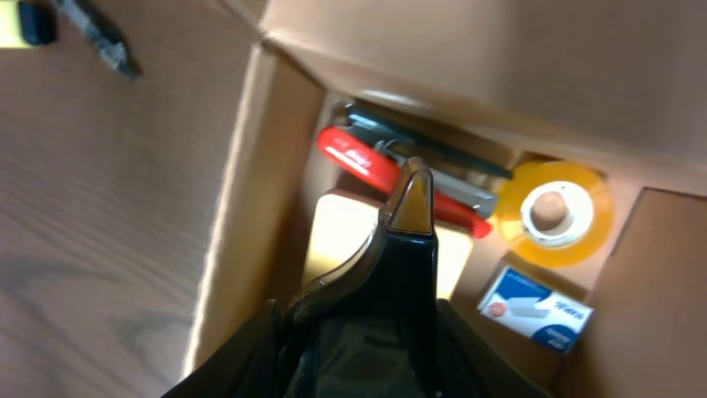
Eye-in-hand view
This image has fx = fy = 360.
Check if pixel (296, 197) is closer to camera than pixel (451, 21).
Options: No | Yes
No
Estimate how far from the lens pixel (325, 40) is.
Options: 102 mm | 58 mm
102 mm
Please report the distance between the lens and pixel (578, 299).
Options: 938 mm | 205 mm | 439 mm
205 mm
At what distance from the camera does pixel (180, 335) appear?
Options: 450 mm | 240 mm | 844 mm | 1586 mm
240 mm
What is the depth value of pixel (546, 358)?
Options: 626 mm | 363 mm | 210 mm
210 mm
Where along the depth axis is pixel (145, 82), counting from the camera?
Options: 212 mm | 138 mm
212 mm
